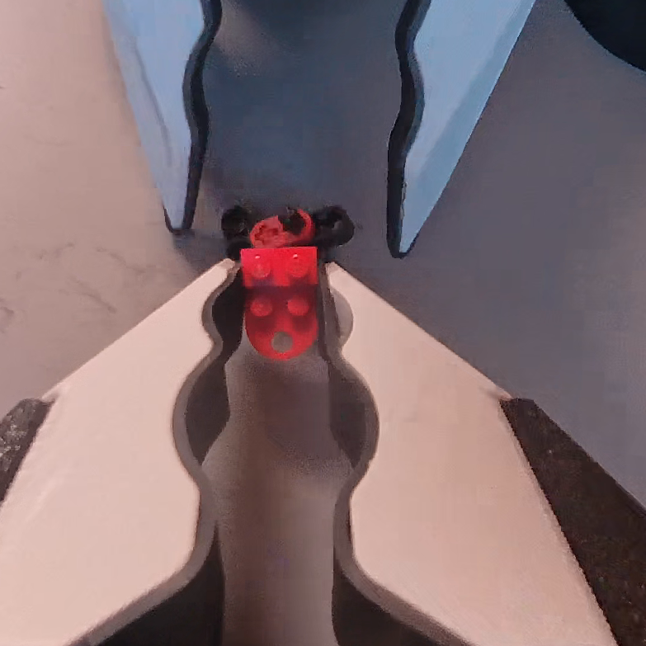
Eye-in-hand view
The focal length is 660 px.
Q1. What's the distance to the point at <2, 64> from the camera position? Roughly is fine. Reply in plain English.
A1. I'd say 6 inches.

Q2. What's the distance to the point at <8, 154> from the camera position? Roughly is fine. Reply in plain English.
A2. I'd say 6 inches.

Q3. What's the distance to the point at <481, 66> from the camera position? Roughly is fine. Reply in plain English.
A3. I'd say 5 inches.

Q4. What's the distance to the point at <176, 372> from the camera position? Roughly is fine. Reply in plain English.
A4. I'd say 4 inches.

